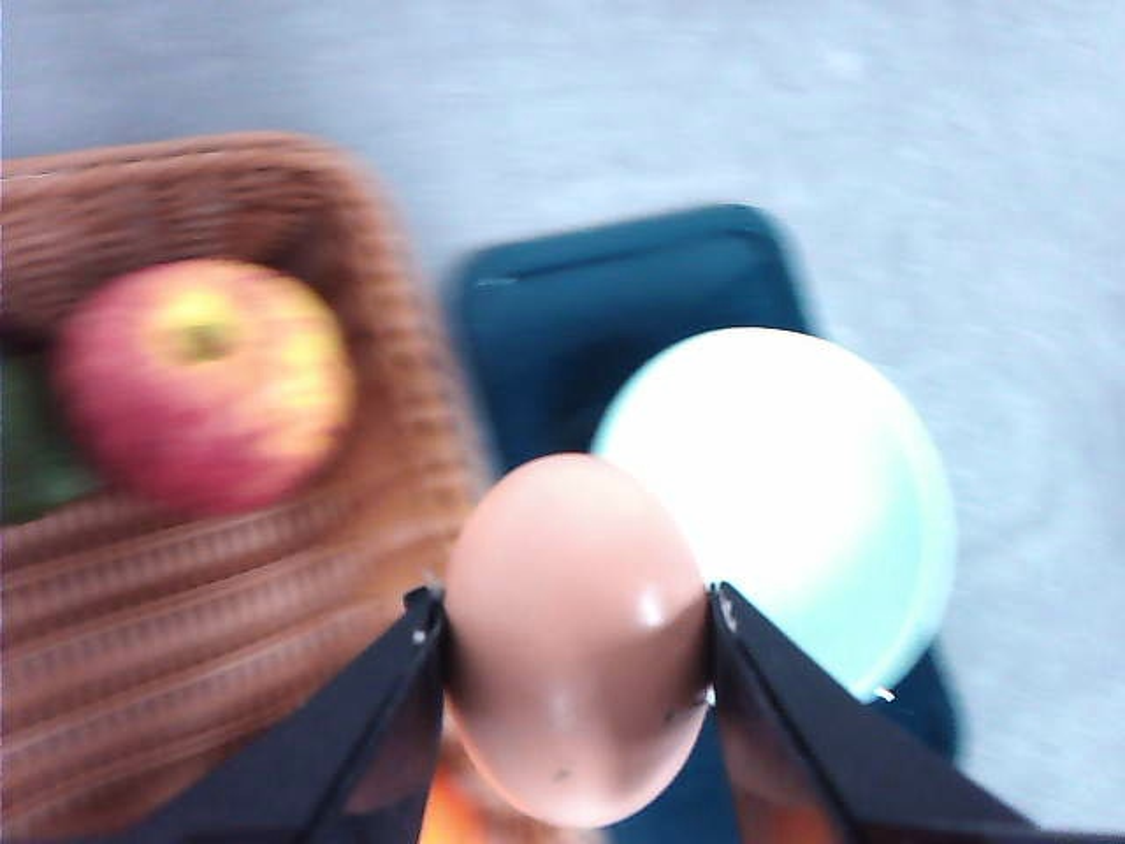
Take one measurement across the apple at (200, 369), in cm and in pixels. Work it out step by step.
Real size ≈ 7.2 cm
Opposite edges: (171, 265), (241, 510)
Size in pixels = √((241 - 171)² + (510 - 265)²) = 255 px
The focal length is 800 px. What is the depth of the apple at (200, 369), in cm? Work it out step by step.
Depth = focal length · real size / size in pixels = 800 · 7.2 / 255 = 22.6 cm
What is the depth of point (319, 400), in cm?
23.2
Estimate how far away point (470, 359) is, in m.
0.32
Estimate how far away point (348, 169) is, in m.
0.25
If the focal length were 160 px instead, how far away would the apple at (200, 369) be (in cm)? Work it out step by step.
Depth = focal length · real size / size in pixels = 160 · 7.2 / 255 = 4.5 cm
